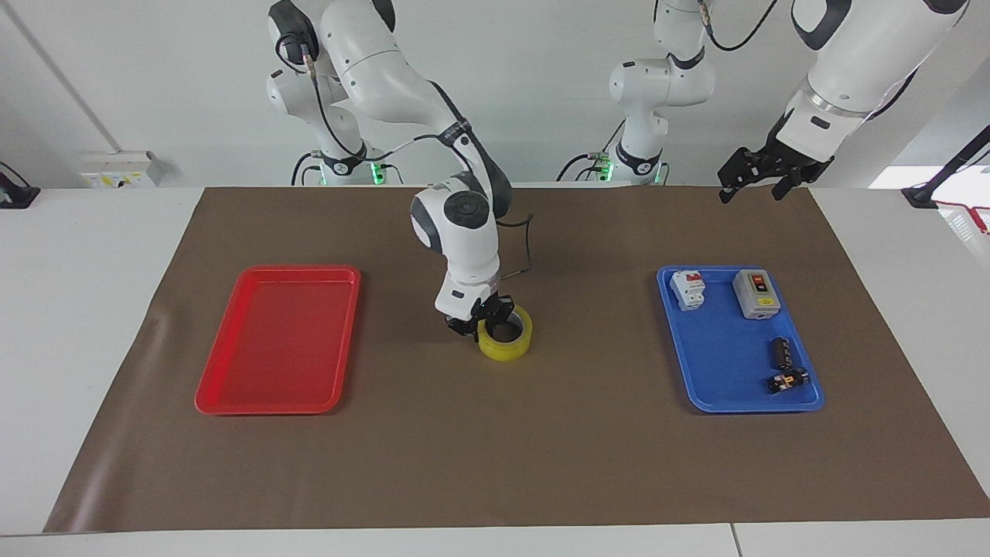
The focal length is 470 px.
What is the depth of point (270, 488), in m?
0.809
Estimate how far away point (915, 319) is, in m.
1.041
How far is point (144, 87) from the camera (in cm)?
164.2
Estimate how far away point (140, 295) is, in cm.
102.9
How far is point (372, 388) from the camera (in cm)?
91.8
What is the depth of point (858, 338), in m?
1.006
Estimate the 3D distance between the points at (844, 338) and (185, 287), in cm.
142.4
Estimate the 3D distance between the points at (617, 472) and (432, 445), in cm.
33.2
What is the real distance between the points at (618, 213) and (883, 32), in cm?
73.2
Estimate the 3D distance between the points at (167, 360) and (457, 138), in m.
0.722
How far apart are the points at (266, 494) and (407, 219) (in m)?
0.658
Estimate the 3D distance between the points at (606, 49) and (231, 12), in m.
1.197
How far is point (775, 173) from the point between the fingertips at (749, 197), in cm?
8.4
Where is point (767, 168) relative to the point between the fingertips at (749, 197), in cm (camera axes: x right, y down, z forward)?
-1.7, -2.8, -8.2
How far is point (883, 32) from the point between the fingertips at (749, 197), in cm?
30.2
